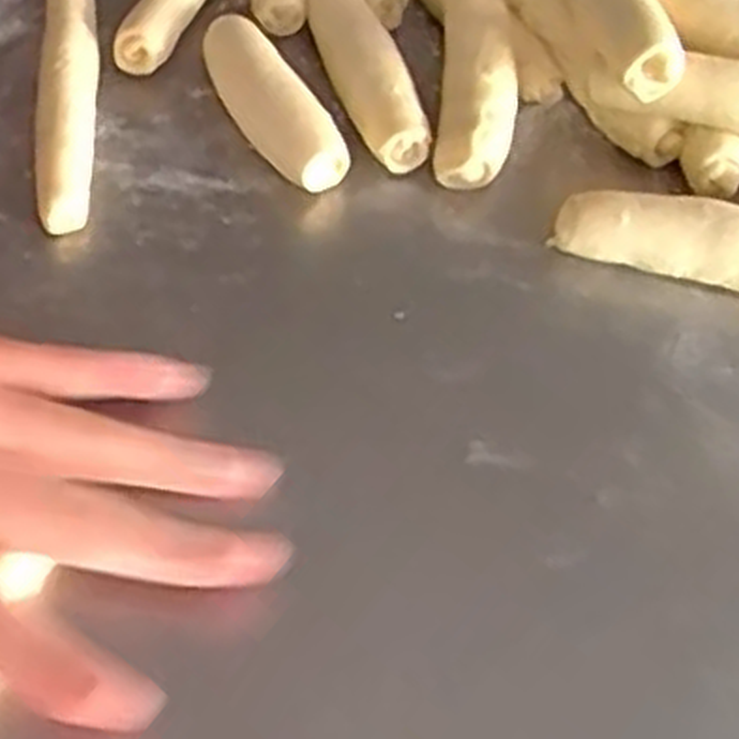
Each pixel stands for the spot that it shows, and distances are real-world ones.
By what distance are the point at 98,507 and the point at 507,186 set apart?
8.86 inches

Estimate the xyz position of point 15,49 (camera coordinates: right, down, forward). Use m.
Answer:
(-0.158, -0.142, 0.481)

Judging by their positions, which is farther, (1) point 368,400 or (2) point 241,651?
(1) point 368,400

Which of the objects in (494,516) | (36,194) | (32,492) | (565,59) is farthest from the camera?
(565,59)

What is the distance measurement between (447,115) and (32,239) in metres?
0.17

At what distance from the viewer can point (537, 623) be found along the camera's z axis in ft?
1.20

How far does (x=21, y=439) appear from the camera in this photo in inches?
13.77

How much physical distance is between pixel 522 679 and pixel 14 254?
0.23 metres

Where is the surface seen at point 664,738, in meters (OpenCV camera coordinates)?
(0.081, 0.101, 0.351)

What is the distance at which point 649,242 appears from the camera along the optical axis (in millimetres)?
429

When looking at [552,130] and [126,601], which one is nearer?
[126,601]

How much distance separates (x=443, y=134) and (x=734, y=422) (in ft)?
0.50

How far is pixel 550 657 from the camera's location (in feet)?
1.19

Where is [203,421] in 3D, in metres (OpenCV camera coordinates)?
(-0.056, 0.017, 0.384)

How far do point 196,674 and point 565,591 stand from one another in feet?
0.38

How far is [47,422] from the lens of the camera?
0.36m

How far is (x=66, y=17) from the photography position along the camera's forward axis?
0.47 m

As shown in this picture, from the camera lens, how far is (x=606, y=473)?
0.39 metres

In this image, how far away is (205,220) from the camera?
438 mm

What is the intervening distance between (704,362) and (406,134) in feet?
0.45

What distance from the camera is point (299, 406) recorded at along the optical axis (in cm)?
40.0

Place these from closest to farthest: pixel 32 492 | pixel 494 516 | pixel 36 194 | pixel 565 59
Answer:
pixel 32 492 < pixel 494 516 < pixel 36 194 < pixel 565 59

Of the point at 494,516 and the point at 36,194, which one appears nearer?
the point at 494,516
